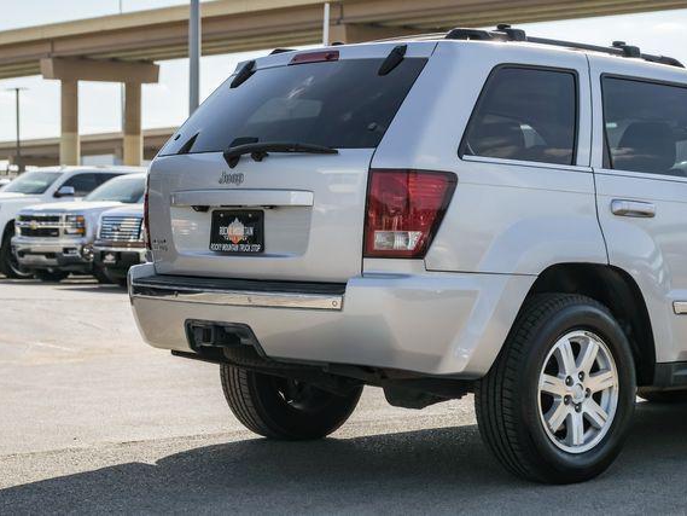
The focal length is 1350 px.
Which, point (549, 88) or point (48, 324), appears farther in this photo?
point (48, 324)

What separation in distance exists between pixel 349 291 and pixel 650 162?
186 centimetres

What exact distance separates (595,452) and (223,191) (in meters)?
2.03

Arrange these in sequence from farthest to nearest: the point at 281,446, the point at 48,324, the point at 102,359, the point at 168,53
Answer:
the point at 168,53 → the point at 48,324 → the point at 102,359 → the point at 281,446

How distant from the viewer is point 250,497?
18.8 ft

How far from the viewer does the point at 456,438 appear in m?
7.26

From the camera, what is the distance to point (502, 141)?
5.84 metres

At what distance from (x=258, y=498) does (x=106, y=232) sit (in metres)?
14.0

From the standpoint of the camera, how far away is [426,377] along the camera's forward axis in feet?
18.6

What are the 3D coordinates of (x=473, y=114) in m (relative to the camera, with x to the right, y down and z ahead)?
(0.56, -0.62, 5.77)

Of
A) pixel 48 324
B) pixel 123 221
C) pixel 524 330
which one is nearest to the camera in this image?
pixel 524 330

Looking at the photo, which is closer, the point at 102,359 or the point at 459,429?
the point at 459,429

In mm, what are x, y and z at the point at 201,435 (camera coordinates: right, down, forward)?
(-771, 961, 7301)

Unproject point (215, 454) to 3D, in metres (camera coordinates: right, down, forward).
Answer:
(-0.64, 0.98, 6.73)

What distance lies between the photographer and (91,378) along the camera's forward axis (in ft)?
32.3

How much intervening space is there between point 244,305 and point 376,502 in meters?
1.00

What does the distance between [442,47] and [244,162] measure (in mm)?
1003

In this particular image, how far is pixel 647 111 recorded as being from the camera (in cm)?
657

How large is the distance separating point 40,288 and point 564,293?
1429cm

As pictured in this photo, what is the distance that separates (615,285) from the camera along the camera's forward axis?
6242mm

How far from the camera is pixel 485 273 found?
5.57 meters

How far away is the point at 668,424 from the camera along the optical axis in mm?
7862

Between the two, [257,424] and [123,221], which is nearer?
[257,424]
